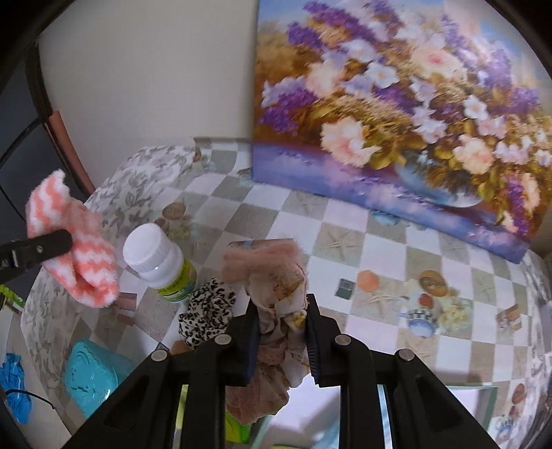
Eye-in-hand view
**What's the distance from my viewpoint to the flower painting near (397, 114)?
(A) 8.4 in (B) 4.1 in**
A

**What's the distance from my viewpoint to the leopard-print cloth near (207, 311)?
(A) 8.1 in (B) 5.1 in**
A

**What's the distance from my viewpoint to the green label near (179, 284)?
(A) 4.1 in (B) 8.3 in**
B

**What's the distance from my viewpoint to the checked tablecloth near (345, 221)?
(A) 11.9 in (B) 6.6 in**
A

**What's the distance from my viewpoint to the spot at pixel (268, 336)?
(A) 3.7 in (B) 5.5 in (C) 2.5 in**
A

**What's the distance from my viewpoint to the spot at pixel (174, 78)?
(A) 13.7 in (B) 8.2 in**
A

